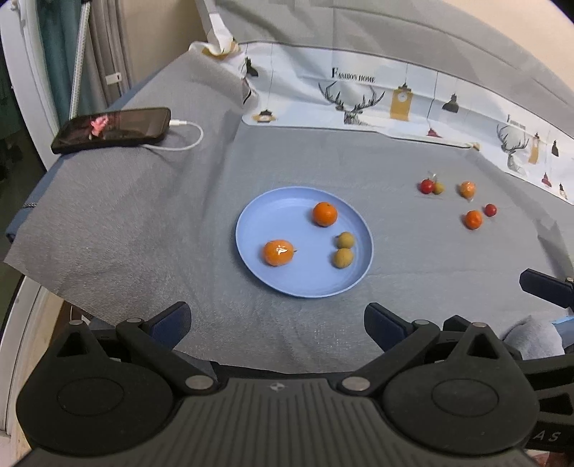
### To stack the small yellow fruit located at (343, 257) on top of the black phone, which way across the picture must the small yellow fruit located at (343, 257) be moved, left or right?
left

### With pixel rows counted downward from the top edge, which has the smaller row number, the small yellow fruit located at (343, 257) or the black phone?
the black phone

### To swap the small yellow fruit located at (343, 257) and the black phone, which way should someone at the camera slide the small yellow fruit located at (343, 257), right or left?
left

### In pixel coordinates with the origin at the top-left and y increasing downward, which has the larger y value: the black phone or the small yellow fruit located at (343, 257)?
the small yellow fruit

